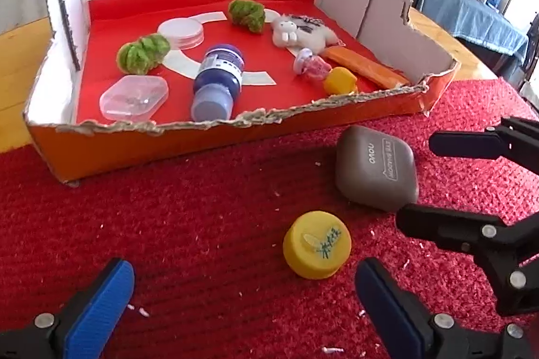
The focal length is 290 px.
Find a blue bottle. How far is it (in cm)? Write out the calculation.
Location: (218, 83)
Opposite edges: (194, 80), (241, 87)
Apparent span = √((241 - 194)² + (87 - 80)²) = 48 px
True span ≈ 2.6 cm
Depth = focal length × true span / apparent span = 290 × 2.6 / 48 = 15.7 cm
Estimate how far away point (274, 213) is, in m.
0.138
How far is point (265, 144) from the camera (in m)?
0.163
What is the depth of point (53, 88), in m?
0.131
